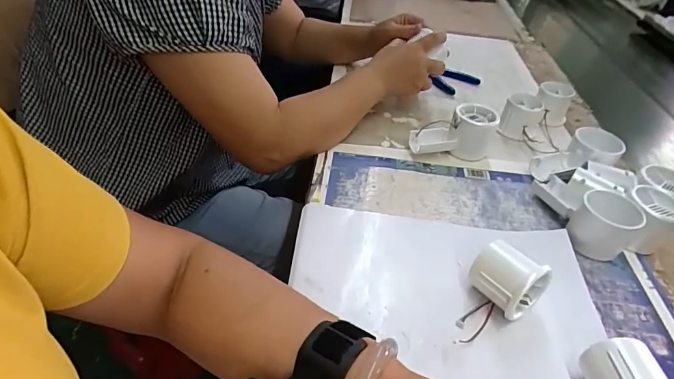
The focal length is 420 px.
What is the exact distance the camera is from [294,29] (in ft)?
2.377

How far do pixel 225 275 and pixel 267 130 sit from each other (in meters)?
0.214

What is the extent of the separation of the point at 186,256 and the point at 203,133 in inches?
10.28

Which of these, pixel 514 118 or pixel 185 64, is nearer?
pixel 185 64

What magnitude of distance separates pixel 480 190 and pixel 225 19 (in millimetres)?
355

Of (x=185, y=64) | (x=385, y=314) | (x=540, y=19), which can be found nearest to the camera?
(x=385, y=314)

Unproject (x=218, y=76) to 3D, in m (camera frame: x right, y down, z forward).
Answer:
(-0.126, -0.120, 0.444)

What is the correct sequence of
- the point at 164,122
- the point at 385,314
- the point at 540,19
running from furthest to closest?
the point at 540,19, the point at 164,122, the point at 385,314

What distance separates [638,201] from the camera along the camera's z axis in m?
0.452

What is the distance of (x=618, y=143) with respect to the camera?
0.523 metres

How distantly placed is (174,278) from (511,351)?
28.9 centimetres

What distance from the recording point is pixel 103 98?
1.706 feet

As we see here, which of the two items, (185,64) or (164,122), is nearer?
(185,64)

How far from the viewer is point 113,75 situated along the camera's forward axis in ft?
1.615

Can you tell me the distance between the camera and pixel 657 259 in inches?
18.25

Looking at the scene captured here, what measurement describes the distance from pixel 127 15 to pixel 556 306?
511 millimetres

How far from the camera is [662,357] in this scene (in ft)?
1.211

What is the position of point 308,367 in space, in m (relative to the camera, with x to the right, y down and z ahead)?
(-0.018, 0.114, 0.267)

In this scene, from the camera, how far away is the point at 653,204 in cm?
44.8

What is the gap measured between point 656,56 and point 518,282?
4.161 ft

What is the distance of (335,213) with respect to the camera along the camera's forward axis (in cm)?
46.2

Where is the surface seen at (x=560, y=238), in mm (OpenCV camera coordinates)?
(241, 53, 450)

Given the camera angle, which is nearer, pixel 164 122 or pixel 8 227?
pixel 8 227
